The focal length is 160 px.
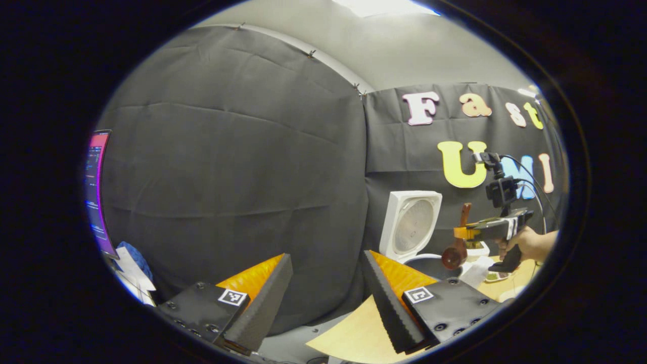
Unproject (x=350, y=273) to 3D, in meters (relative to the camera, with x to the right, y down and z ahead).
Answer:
(0.186, 0.734, 0.995)

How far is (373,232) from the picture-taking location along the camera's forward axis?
1016mm

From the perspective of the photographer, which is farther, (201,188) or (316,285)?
(316,285)

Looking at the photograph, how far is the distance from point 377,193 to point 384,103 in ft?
2.786

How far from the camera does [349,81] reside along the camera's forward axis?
115.4cm

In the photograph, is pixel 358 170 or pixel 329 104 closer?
pixel 329 104

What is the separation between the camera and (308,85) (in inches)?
31.03

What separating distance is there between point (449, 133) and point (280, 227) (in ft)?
3.875

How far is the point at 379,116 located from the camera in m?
1.144

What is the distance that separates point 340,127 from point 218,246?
0.999 meters

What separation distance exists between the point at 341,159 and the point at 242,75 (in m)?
0.775

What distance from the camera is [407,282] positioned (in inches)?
3.25

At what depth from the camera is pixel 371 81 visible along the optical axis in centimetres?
237.8

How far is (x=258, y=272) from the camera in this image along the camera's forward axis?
10.5cm

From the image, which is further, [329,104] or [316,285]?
[329,104]

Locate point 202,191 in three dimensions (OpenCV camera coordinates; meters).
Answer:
(-0.402, 0.026, 0.423)

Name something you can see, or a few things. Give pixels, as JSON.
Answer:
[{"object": "inner pot", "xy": [429, 265]}]

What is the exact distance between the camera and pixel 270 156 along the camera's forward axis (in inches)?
24.57
